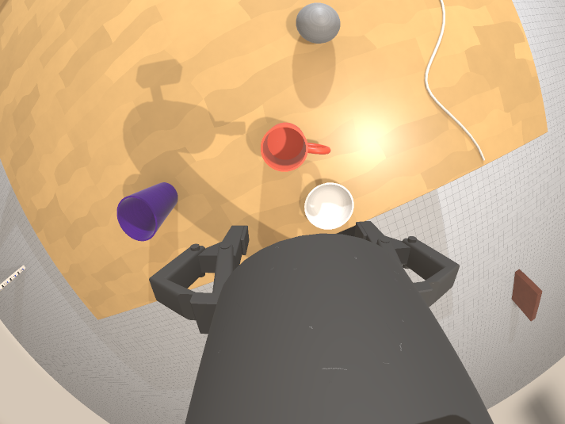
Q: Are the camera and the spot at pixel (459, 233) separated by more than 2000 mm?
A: no
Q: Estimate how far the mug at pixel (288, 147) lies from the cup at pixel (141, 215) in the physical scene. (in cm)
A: Looks like 28.2 cm.
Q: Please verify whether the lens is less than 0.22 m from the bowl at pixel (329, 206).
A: no
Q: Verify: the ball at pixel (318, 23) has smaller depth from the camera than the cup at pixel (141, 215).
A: yes
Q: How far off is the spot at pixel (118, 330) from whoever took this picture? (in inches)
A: Somewhere near 61.2 in.
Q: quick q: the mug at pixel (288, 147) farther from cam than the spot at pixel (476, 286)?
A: no
